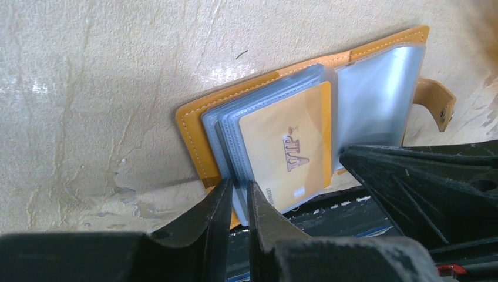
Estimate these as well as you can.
The estimated width of the pale VIP card near (286, 129) is 5 cm.
